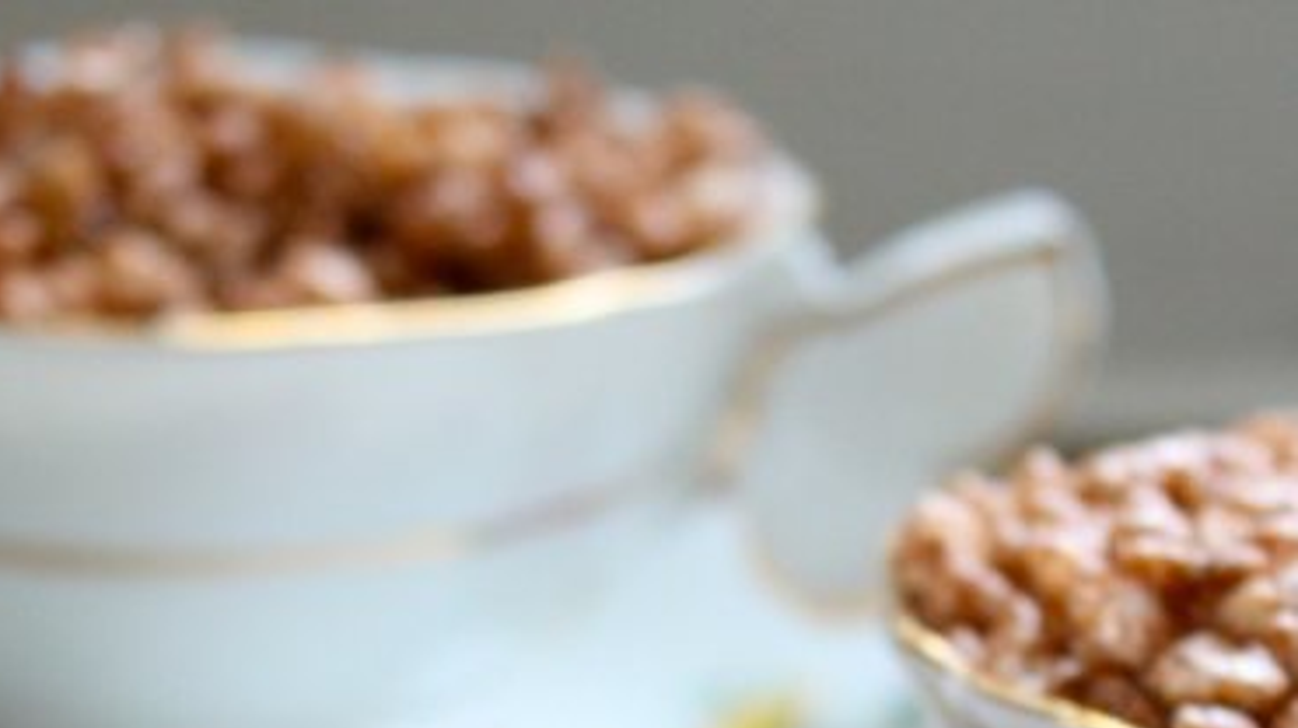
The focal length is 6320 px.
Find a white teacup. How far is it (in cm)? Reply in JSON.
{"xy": [316, 460], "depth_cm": 50.7}
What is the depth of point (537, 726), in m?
0.558
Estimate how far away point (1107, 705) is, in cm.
39.7
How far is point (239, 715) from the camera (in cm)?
52.6
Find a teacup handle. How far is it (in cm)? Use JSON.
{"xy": [907, 383], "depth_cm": 53.4}
